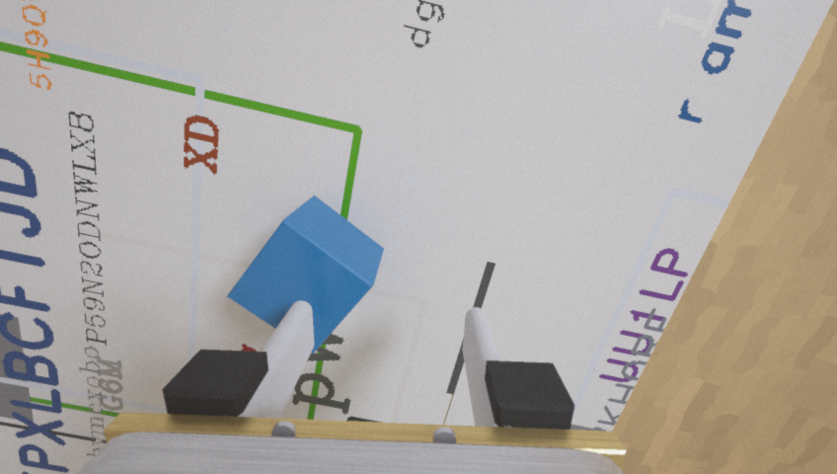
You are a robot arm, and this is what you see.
The straight-line distance between the gripper tips and the cube is 38 millimeters.
The spot at pixel (381, 198) lies roughly 65 millimeters from the fingertips.
Aiming the tool tip at the spot at pixel (563, 126) without moving forward requires 74 millimeters to the right and 71 millimeters up.
From the hand camera's perspective, the spot at pixel (733, 118) is offset from the gripper centerline by 74 millimeters up.
The gripper's remaining advance to be level with the spot at pixel (733, 118) is 51 millimeters.
